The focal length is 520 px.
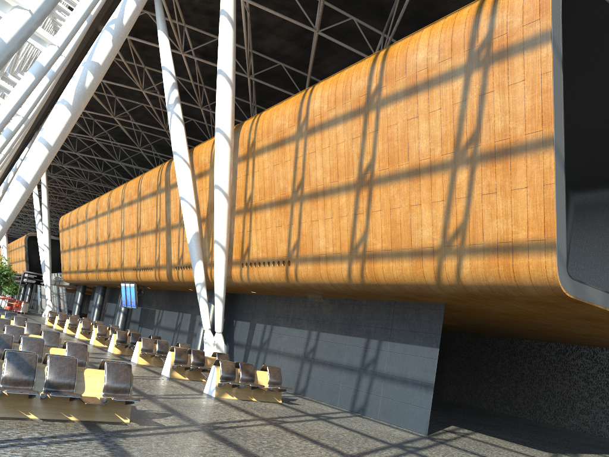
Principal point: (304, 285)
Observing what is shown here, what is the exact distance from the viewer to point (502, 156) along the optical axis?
29.0 feet

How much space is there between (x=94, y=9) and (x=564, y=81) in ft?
32.4

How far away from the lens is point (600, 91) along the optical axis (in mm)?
12101

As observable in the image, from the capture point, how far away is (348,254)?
1228 cm

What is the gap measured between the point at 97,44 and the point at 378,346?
1073 cm

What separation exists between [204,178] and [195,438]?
12.6 metres

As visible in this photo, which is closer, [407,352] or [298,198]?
[407,352]

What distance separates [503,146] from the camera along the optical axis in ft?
28.9

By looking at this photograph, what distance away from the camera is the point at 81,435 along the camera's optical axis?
6752mm

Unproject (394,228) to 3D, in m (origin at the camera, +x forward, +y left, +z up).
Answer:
(11.02, -1.88, 1.19)

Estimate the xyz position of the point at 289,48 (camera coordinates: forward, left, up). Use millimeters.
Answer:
(29865, 830, 13490)

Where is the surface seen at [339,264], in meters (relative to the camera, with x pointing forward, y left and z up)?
(12.57, -0.85, 0.50)

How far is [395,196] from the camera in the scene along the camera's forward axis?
10925mm

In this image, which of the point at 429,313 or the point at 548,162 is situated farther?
the point at 429,313

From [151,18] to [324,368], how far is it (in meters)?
21.2

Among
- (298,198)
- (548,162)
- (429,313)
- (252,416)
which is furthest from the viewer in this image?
(298,198)

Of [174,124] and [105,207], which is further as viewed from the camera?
[105,207]

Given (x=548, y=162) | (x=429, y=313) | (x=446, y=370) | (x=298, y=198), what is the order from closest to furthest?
(x=548, y=162) → (x=429, y=313) → (x=298, y=198) → (x=446, y=370)

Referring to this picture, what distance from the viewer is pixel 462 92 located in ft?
30.9

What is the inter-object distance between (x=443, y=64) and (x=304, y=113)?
177 inches

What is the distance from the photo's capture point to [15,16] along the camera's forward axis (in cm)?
257

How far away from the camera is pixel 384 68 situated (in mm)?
11021

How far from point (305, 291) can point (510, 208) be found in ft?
24.1
